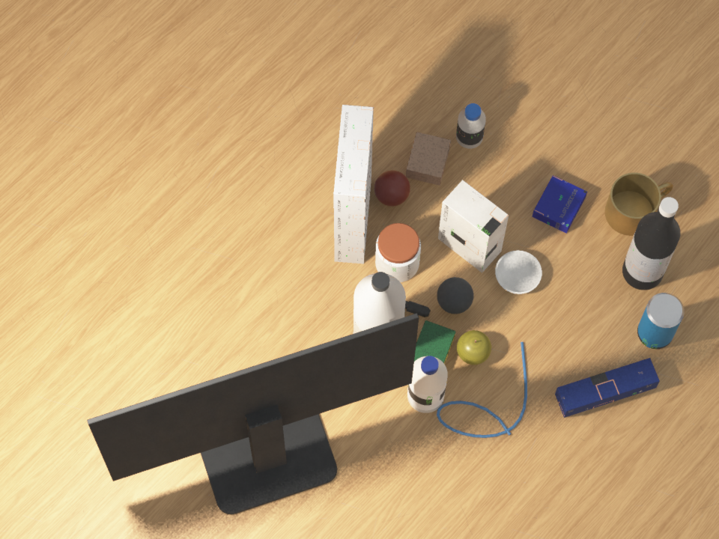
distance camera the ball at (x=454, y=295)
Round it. 334 cm
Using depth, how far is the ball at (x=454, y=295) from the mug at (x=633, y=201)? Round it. 40 cm
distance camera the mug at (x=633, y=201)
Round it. 348 cm
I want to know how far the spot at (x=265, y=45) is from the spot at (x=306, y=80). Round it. 11 cm
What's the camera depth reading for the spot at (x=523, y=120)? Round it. 354 cm
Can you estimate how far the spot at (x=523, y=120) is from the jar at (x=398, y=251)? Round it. 41 cm
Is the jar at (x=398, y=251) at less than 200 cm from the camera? no
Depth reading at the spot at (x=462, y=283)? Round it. 335 cm
